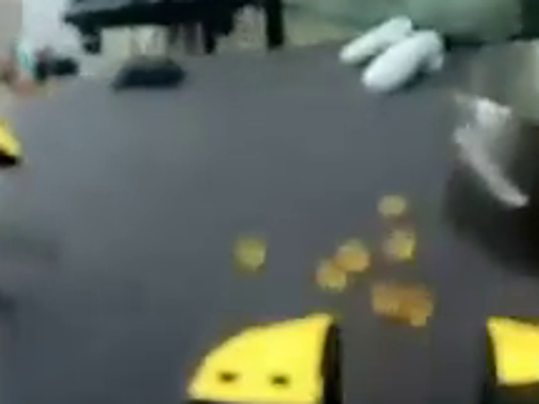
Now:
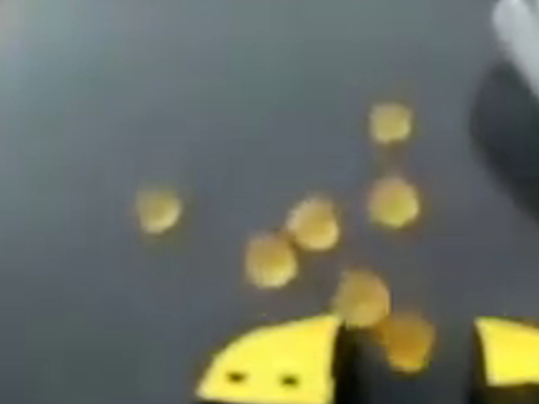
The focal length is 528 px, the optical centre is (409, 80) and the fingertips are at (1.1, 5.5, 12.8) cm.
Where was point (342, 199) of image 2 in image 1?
[368, 242]
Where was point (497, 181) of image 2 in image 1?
[462, 236]
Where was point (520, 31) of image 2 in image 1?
[472, 147]
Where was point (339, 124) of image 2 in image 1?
[355, 204]
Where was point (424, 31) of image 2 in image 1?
[406, 138]
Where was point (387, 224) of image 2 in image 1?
[396, 258]
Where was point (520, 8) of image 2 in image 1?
[471, 135]
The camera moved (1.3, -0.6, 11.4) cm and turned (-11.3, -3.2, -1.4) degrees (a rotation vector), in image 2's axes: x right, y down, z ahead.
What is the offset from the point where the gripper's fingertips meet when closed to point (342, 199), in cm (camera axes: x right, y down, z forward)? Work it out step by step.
Match in image 1: (368, 242)
Lens distortion: too large to triangulate
Depth ≈ 17.4 cm
Right of the camera = (x - centre x) × depth / focal length = (342 - 409) × 17.4 / 528 = -2.2 cm
Down from the camera = (y - centre y) × depth / focal length = (199 - 80) × 17.4 / 528 = 3.9 cm
Offset = (right, down, depth) - fingertips = (-2.2, 3.9, 17.4) - (1.1, 5.5, 12.8) = (-3.3, -1.6, 4.6) cm
Would the fingertips close on that exact spot? no
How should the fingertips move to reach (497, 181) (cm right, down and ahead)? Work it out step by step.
Match in image 1: (462, 236)
Lens distortion: too large to triangulate
Depth ≈ 18.2 cm
Right of the camera = (x - centre x) × depth / focal length = (497 - 409) × 18.2 / 528 = 3.0 cm
Down from the camera = (y - centre y) × depth / focal length = (181 - 80) × 18.2 / 528 = 3.5 cm
Offset = (right, down, depth) - fingertips = (3.0, 3.5, 18.2) - (1.1, 5.5, 12.8) = (1.9, -2.0, 5.4) cm
Would the fingertips close on that exact spot? no
